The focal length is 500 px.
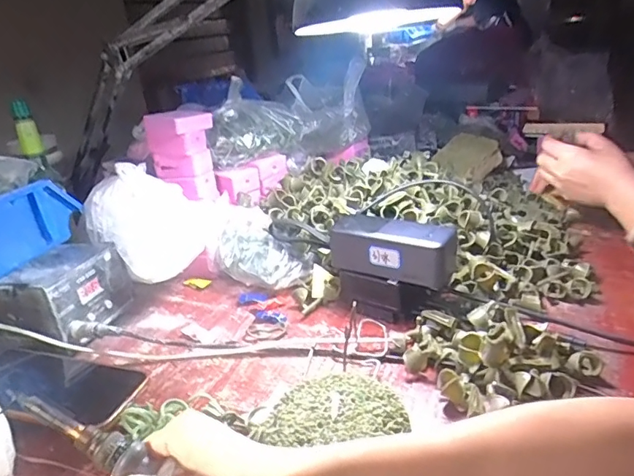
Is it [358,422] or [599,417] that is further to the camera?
[358,422]

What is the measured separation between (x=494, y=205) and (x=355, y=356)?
293mm

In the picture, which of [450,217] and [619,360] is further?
[450,217]

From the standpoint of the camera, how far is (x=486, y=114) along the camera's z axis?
1.09 metres

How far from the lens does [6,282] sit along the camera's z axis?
0.51 m

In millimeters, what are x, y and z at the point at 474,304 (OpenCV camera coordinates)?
(169, 71, 535)

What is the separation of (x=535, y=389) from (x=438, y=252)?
151mm

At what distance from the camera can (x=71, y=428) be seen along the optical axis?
29.8 cm

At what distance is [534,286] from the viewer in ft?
1.83

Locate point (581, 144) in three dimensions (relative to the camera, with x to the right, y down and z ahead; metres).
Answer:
(0.348, -0.123, 0.655)

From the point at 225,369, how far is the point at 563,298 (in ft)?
1.21

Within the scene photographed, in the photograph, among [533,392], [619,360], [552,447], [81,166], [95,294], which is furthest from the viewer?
[81,166]

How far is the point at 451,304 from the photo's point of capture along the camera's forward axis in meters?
0.55

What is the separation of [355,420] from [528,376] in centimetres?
14.8

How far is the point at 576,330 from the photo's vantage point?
18.84 inches

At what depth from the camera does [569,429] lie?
26.0 cm

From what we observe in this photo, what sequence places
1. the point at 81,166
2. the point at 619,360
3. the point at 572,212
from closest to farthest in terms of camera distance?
the point at 619,360 < the point at 572,212 < the point at 81,166

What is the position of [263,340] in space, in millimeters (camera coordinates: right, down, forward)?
(-57, 109, 527)

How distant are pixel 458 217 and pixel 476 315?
15.9 centimetres

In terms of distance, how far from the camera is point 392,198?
2.035ft

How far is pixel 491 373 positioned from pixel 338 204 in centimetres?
29.5

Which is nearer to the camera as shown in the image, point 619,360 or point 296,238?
point 619,360

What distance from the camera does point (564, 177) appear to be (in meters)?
0.65
